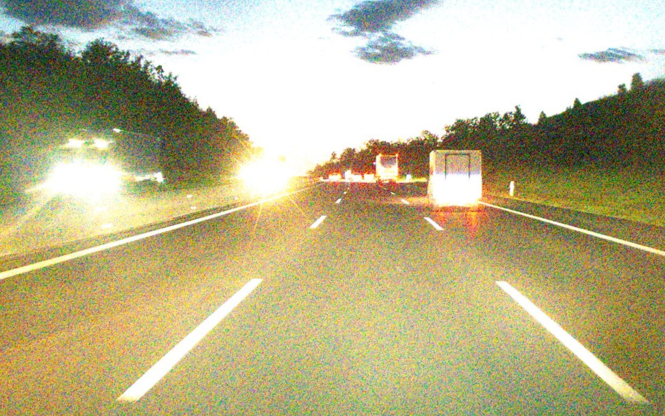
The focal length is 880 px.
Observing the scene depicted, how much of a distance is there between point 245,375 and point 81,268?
792cm

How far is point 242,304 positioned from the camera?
10448 mm

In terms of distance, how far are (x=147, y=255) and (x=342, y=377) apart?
33.0 feet

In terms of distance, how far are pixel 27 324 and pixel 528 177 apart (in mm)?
68831

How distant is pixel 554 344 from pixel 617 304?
2.75 m

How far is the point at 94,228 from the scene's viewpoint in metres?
20.9

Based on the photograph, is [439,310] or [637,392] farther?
[439,310]

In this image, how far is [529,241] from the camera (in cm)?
1934

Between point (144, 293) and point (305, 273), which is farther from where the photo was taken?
point (305, 273)

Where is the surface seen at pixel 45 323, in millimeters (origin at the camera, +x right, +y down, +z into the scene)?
(-2904, 1111, 9228)

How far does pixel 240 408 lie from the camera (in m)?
5.87

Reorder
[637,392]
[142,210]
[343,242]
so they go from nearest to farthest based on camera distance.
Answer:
[637,392], [343,242], [142,210]

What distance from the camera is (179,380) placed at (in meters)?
6.65

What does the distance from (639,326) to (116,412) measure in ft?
17.9

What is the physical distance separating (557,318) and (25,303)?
5.99m

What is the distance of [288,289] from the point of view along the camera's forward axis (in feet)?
38.3

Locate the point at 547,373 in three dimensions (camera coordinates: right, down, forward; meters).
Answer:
(1.69, 1.23, 6.87)

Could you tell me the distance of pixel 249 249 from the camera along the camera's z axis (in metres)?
17.4

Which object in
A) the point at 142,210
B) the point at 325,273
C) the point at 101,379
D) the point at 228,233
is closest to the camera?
the point at 101,379

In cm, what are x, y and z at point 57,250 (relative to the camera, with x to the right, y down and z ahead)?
(-524, 77, 1734)

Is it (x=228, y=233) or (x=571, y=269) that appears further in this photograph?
(x=228, y=233)

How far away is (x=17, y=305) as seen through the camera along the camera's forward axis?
10.3 m

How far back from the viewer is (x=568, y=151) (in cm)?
7668
